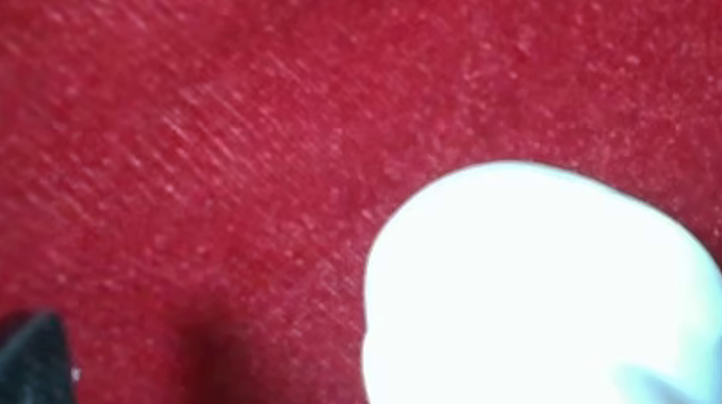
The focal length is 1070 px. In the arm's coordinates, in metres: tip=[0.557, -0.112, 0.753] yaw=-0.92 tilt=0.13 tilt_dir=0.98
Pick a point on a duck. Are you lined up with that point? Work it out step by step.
Duck: at (546, 355)
Going straight down, the gripper lands at: (489, 371)
Gap right in the picture ≈ 0.006 m
Gap up in the picture ≈ 0.003 m
Picture right, in the arm's axes = (cos(yaw), sin(yaw)) = (cos(-0.92), sin(-0.92)) = (0.606, -0.796)
Picture up, in the arm's axes = (-sin(yaw), cos(yaw)) = (0.796, 0.606)
Move = gap right × picture right + gap up × picture up = 0.006 × (0.606, -0.796) + 0.003 × (0.796, 0.606) = (0.006, -0.003) m
Goal = tip + move = (0.557, -0.112) + (0.006, -0.003) = (0.563, -0.115) m
Distance to move = √(0.006² + (-0.003)²) = 0.007 m
Lined up (within 0.02 m)? 0.007 < 0.02, so yes
